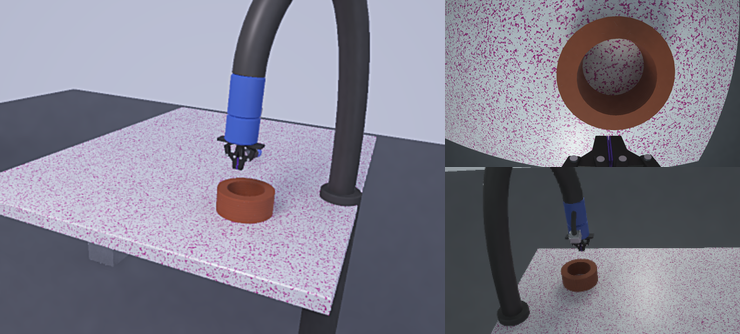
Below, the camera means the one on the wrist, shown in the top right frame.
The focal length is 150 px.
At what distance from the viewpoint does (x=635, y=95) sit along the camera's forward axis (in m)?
0.172

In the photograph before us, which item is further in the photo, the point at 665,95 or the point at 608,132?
the point at 608,132

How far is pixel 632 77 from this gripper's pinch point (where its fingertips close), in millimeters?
104

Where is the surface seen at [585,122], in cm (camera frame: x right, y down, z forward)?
(-0.8, 4.1, 15.6)

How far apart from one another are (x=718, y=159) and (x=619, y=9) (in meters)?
2.566

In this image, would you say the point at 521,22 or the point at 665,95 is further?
the point at 521,22

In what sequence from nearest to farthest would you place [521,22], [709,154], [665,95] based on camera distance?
[665,95] → [521,22] → [709,154]

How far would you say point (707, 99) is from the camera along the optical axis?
192 mm

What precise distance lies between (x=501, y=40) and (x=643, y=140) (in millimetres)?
260

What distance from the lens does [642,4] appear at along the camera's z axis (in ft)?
0.501

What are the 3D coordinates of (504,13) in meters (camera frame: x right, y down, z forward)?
(-0.115, -0.092, 0.162)

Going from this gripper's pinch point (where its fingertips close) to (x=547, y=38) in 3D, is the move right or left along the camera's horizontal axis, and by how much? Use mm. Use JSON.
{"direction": "left", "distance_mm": 66}

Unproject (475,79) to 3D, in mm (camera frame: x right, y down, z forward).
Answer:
(-195, -7, 199)

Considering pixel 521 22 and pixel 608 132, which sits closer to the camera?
pixel 521 22

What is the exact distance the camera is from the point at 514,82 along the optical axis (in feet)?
0.645

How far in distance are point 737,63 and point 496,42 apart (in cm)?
175.0

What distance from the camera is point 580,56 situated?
13.1cm

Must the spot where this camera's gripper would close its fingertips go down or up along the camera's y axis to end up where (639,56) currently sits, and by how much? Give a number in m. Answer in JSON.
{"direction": "up", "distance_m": 0.074}

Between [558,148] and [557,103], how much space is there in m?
0.090

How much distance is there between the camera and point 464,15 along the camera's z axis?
0.161m

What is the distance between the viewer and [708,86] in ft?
0.604

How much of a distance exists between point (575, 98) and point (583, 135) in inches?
3.99

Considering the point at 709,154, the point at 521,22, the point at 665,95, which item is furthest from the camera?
the point at 709,154

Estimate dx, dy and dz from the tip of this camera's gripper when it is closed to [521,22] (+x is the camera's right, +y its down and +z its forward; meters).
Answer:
(-0.101, -0.118, 0.063)

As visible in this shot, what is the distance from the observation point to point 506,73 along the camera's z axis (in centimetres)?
19.2

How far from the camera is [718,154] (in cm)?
143.1
